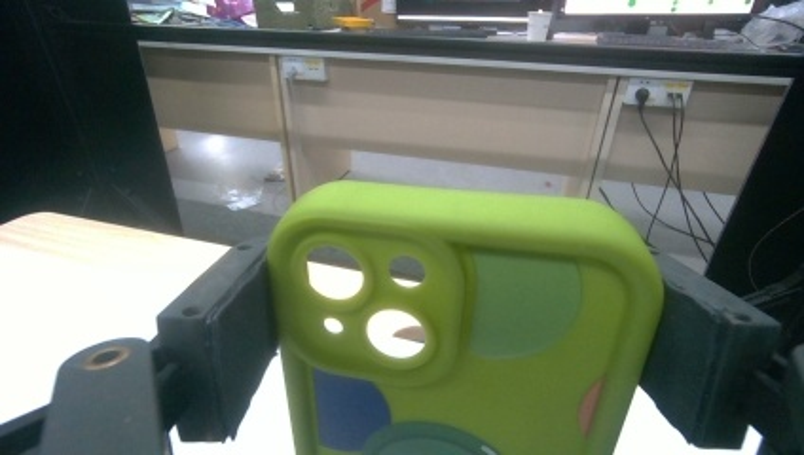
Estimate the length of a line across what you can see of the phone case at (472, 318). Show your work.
Physical size ≈ 7.7 cm
Edge pixels: (277, 318), (657, 318)
Size in the image = 657 − 277 = 380 px
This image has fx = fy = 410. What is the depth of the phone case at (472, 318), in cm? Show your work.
Depth = focal length × physical size ÷ size in the image = 410 × 7.7 ÷ 380 = 8.3 cm
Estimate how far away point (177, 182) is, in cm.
210.8
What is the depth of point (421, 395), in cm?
9.1
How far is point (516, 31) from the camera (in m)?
1.66
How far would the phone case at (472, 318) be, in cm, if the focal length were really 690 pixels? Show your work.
Depth = focal length × physical size ÷ size in the image = 690 × 7.7 ÷ 380 = 14.0 cm
